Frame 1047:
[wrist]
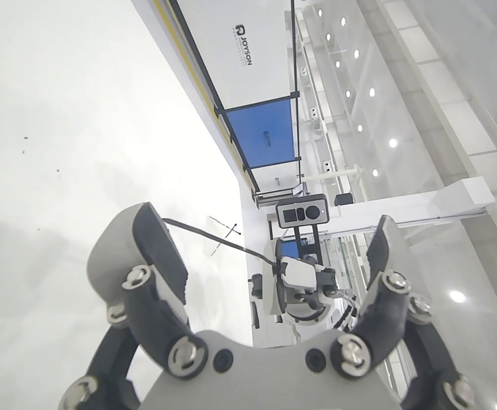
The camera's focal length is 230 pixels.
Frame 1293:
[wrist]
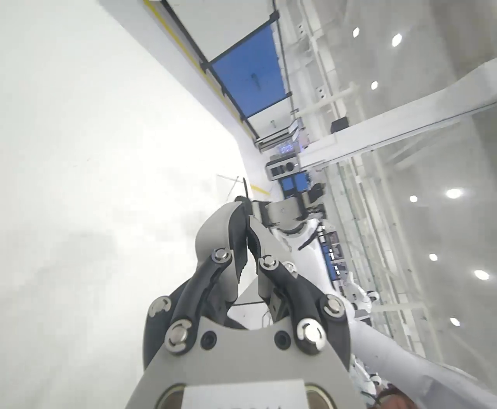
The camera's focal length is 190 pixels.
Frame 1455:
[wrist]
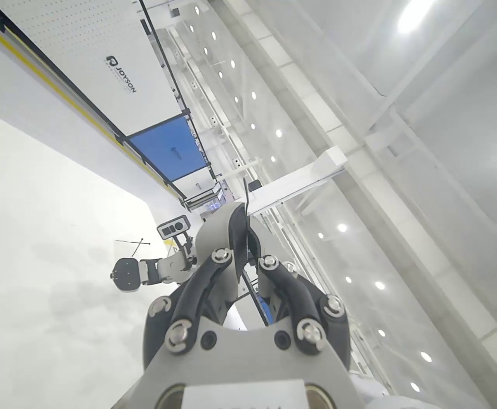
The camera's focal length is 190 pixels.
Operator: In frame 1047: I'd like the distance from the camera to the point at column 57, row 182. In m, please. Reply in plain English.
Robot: The depth of the point at column 57, row 182 is 0.19 metres.
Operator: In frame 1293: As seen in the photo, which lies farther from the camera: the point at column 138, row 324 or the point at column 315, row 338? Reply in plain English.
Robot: Depth comparison of the point at column 138, row 324 and the point at column 315, row 338: the farther is the point at column 138, row 324.
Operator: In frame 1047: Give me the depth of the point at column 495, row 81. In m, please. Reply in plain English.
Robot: The z-distance from the camera to the point at column 495, row 81 is 2.96 metres.
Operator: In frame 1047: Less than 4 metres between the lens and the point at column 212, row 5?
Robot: yes
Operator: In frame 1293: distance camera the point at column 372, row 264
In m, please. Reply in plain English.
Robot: The camera's distance to the point at column 372, row 264 comes out to 4.97 metres.
